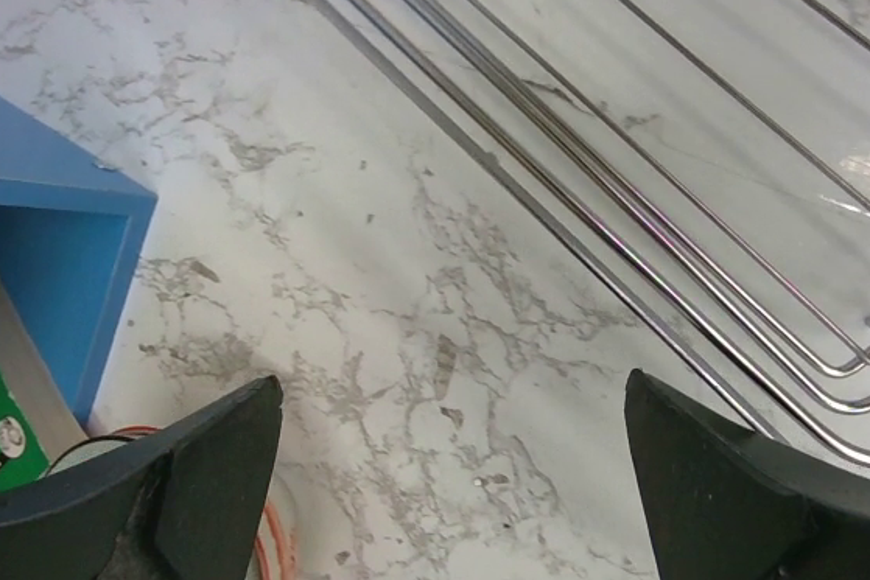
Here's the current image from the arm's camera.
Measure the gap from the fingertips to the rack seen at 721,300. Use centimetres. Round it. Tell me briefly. Around 11 centimetres to the rack seen at 721,300.
